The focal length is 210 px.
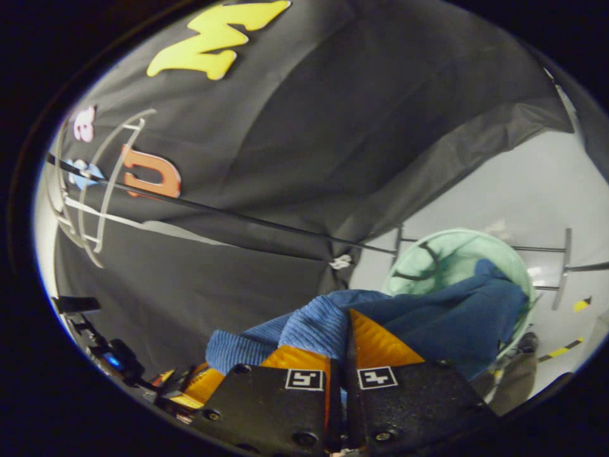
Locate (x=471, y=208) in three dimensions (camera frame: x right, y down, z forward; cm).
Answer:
(62.1, -9.2, 57.3)

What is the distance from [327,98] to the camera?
1.442 feet

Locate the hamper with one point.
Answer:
(454, 257)

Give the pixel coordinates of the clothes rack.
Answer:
[233, 216]

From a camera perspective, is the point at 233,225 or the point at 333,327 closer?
the point at 333,327

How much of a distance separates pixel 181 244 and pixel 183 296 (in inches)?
12.23

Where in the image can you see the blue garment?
[436, 324]

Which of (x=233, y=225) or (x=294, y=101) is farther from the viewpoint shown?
(x=233, y=225)

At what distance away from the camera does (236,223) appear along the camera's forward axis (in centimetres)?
93.6

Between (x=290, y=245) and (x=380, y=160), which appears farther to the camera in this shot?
(x=290, y=245)

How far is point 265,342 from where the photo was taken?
119mm

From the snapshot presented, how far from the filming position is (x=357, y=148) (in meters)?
0.618

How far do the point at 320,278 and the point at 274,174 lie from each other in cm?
74.5

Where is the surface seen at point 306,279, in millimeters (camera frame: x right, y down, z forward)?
(7, 329, 1131)

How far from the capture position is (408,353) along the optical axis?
73 mm

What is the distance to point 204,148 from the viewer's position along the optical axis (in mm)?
553

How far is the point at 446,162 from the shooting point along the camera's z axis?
24.88 inches

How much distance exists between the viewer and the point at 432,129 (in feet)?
1.736

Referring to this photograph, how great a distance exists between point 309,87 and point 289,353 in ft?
1.891

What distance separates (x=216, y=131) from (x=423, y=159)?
0.759 metres
